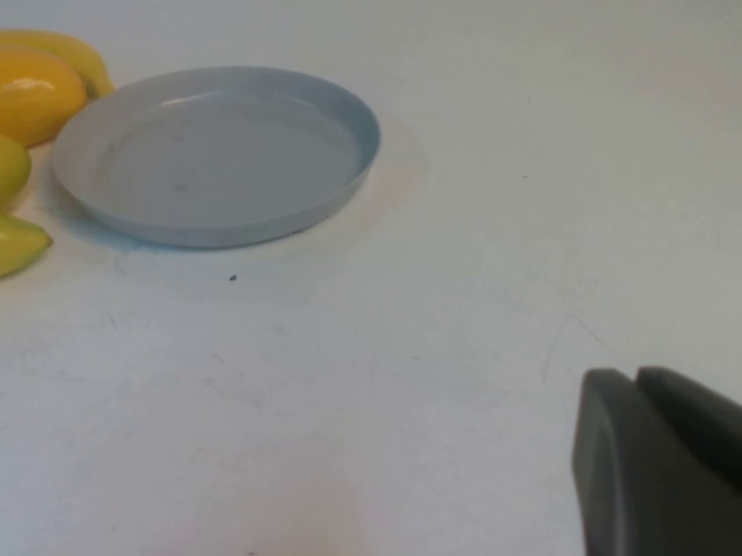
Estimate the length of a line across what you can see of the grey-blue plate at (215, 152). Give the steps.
Real span: about 18.8 cm
Edges: (51, 157), (375, 157)
Span in the image = 375 - 51 = 324 px
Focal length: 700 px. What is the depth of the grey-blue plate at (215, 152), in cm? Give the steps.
Distance from the camera = focal length * real span / span in the image = 700 * 18.8 / 324 = 40.6 cm
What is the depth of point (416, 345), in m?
0.33
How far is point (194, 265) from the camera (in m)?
0.37
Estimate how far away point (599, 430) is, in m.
0.11
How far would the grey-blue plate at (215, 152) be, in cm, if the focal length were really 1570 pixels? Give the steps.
Distance from the camera = focal length * real span / span in the image = 1570 * 18.8 / 324 = 91.1 cm
